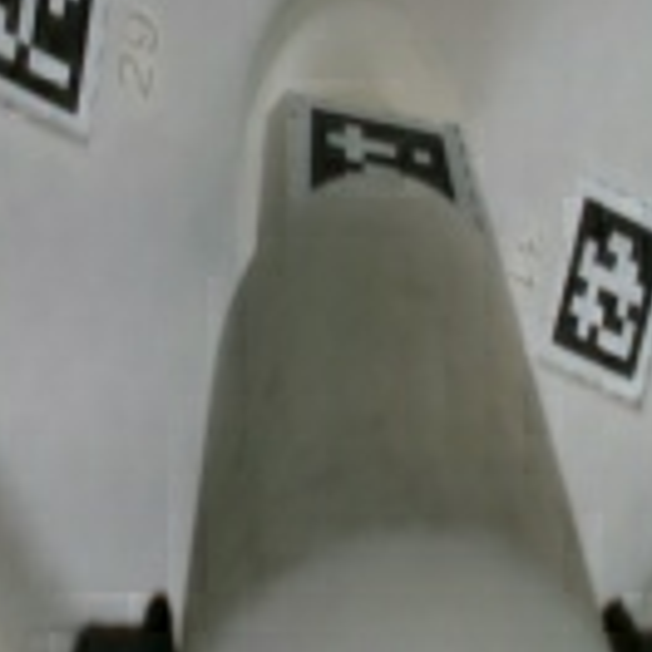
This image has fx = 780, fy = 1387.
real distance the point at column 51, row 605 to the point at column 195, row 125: 6.7 centimetres
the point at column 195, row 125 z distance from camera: 15.6 centimetres
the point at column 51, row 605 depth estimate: 17.2 centimetres
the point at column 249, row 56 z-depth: 15.5 centimetres
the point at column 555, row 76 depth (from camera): 16.1 centimetres
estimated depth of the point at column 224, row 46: 15.4 centimetres
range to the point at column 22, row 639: 16.9 centimetres
